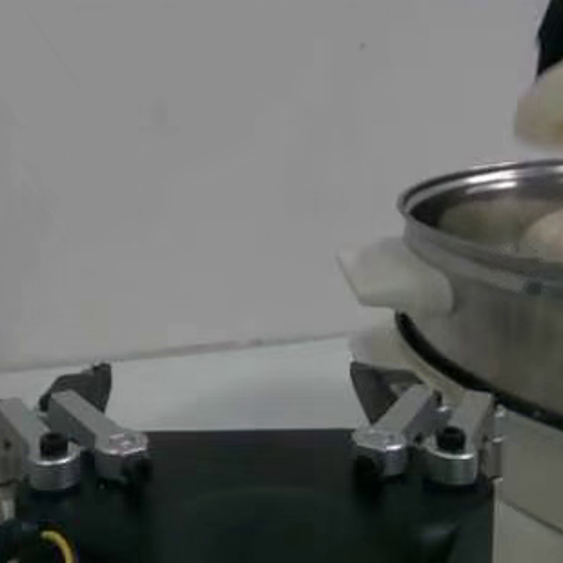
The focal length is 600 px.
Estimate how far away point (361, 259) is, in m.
0.342
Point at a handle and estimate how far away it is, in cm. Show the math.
Pixel: (392, 279)
Edge pixels: (354, 295), (438, 269)
Size in the image = √((438 − 354)² + (295 − 269)²) = 88 px
Real size ≈ 4.4 cm
Depth = focal length × real size / size in the image = 600 × 4.4 / 88 = 30.0 cm
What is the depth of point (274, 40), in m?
0.618
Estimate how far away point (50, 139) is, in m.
0.631
